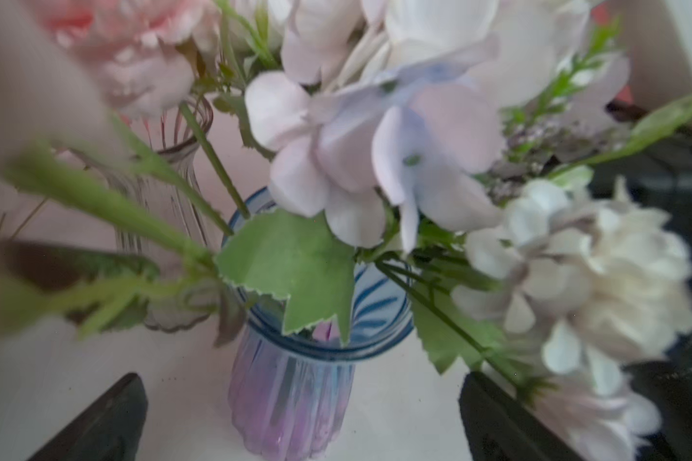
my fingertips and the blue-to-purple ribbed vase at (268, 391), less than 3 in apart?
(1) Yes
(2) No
2
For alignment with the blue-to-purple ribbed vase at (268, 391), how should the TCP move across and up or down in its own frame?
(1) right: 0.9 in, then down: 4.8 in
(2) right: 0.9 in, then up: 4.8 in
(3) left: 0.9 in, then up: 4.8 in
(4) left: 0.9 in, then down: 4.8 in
4
